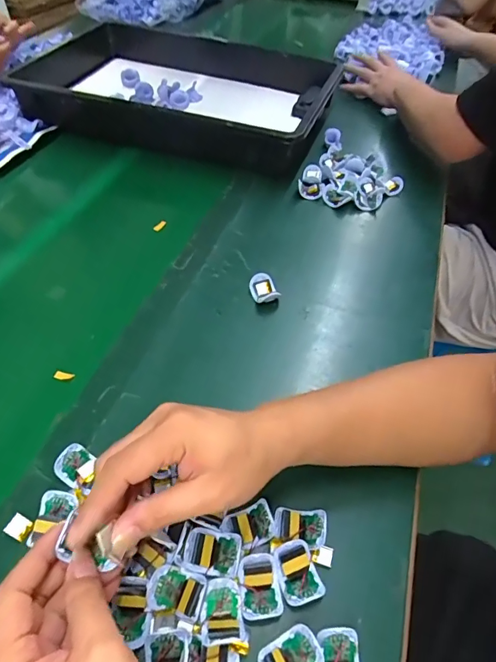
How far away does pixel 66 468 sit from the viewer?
1.212 feet

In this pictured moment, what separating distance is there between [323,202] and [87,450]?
49.9 cm

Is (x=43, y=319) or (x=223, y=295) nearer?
(x=223, y=295)

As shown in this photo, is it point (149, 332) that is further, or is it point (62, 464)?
point (149, 332)

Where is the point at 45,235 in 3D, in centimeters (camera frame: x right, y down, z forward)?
(-38.3, -18.0, 81.5)

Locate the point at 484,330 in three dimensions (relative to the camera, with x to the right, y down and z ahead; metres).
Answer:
(0.442, -0.002, 0.796)

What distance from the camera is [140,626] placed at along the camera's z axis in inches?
12.06

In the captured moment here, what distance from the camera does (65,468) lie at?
1.211 feet

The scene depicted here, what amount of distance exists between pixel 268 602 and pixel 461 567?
0.314m

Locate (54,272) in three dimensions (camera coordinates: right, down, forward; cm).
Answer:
(-36.4, -11.0, 81.4)

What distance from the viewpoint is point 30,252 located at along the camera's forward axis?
80.9cm

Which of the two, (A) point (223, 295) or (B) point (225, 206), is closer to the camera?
(A) point (223, 295)

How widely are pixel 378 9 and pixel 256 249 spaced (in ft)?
3.671

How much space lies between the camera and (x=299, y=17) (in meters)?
1.484

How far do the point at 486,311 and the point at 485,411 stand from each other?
0.490m

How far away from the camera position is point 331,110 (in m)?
0.898

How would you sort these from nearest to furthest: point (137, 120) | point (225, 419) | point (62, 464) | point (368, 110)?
point (225, 419)
point (62, 464)
point (137, 120)
point (368, 110)

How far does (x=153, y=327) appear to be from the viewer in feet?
1.641

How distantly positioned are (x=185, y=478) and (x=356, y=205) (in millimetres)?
528

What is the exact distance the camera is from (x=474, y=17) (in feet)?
3.983

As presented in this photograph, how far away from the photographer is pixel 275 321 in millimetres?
511

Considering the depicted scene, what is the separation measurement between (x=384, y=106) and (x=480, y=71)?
0.445 m

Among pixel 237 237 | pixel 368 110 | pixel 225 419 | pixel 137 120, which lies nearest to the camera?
pixel 225 419
